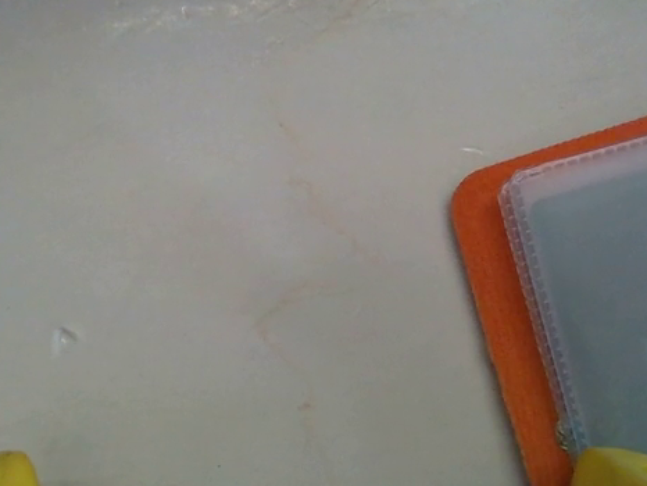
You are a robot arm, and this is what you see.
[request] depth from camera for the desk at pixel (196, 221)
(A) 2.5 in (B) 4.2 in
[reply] B
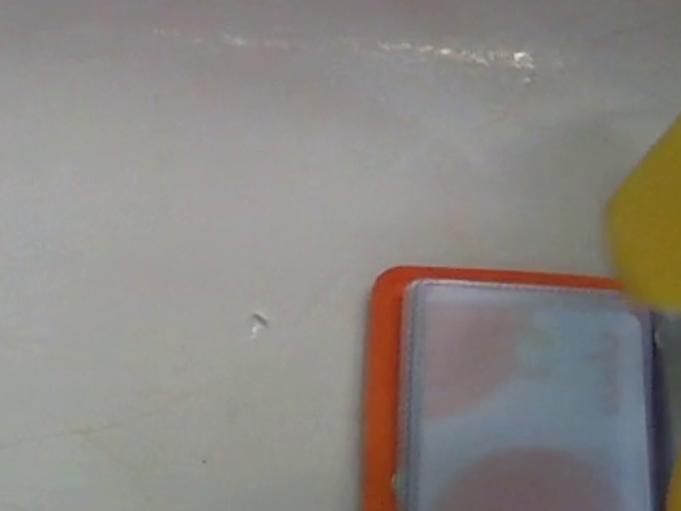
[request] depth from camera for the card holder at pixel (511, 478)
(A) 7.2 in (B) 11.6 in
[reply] A
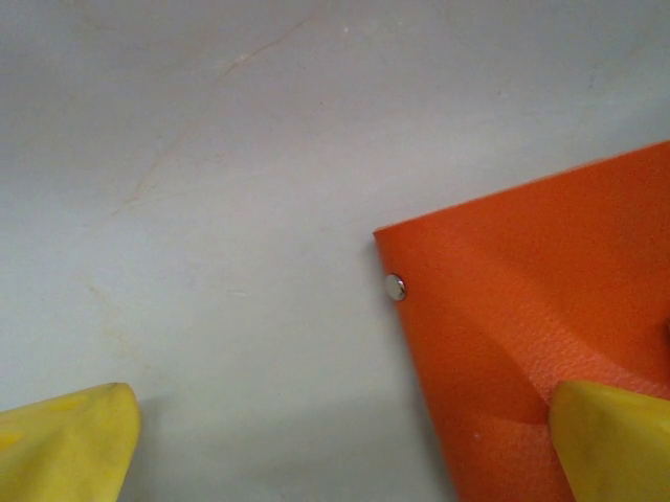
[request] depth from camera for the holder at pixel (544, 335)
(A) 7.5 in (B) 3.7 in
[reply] B
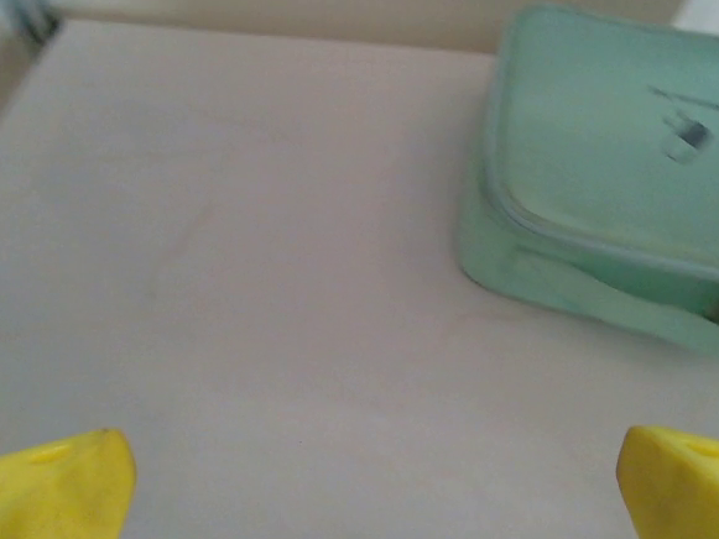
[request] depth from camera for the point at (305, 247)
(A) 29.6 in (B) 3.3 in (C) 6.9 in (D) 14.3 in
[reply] D
